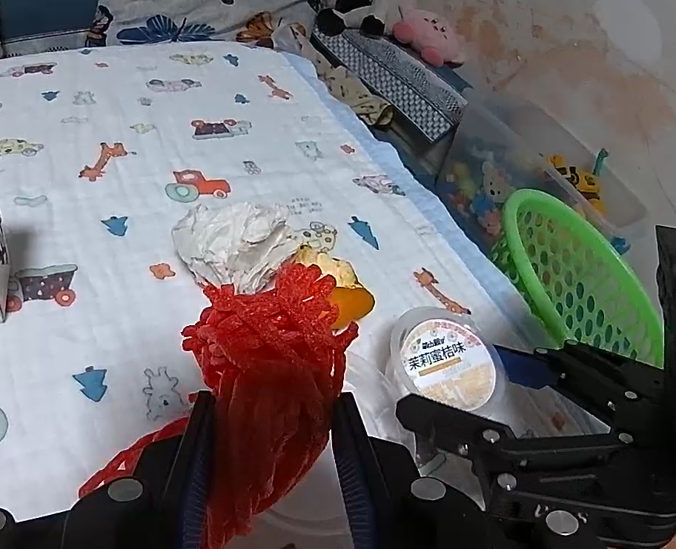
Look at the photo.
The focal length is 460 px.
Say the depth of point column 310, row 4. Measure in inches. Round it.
From where the picture was taken, point column 310, row 4 is about 45 in away.
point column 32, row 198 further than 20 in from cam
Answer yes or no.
no
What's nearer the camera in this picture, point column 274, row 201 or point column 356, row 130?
Comparing point column 274, row 201 and point column 356, row 130, the smaller distance from the camera belongs to point column 274, row 201.
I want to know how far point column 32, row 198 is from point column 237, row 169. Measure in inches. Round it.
As the crow flies, point column 32, row 198 to point column 237, row 169 is 6 in.
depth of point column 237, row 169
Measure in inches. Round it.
Relative to the camera, point column 237, row 169 sits at a depth of 13 in.
